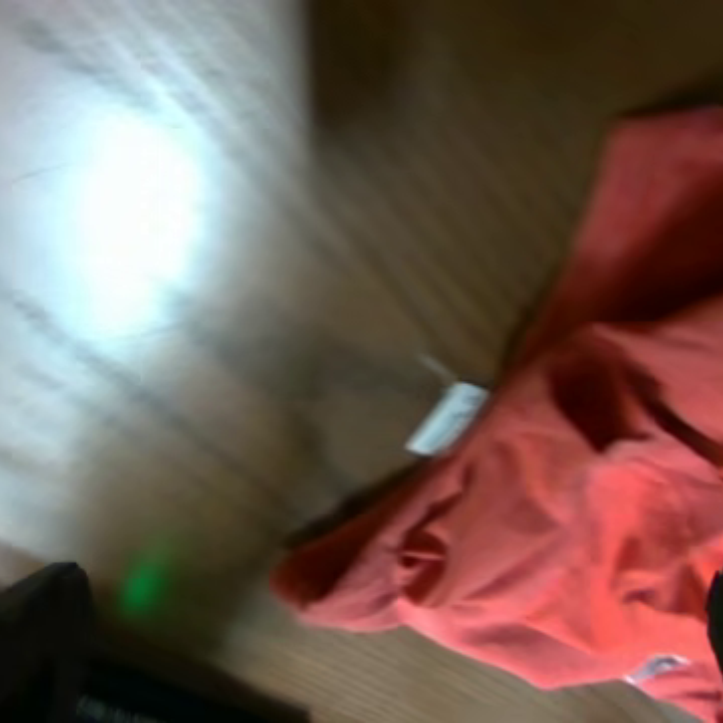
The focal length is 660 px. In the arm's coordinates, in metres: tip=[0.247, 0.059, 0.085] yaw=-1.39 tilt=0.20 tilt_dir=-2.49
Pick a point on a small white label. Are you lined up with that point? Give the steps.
Small white label: at (446, 418)
Going straight down, the gripper lands at: (366, 267)
Gap right in the image: about 0.024 m
Gap up in the image: about -0.056 m
Image right, in the arm's axes = (cos(yaw), sin(yaw)) = (cos(-1.39), sin(-1.39)) = (0.180, -0.984)
Image up, in the arm's axes = (-sin(yaw), cos(yaw)) = (0.984, 0.180)
Move = gap right * image right + gap up * image up = 0.024 * (0.180, -0.984) + (-0.056) * (0.984, 0.180) = (-0.051, -0.034) m
Target = tip + move = (0.247, 0.059) + (-0.051, -0.034) = (0.196, 0.025) m
Length of the move = sqrt((-0.051)^2 + (-0.034)^2) = 0.061 m
Lined up (within 0.02 m)? 0.061 >= 0.02, so no
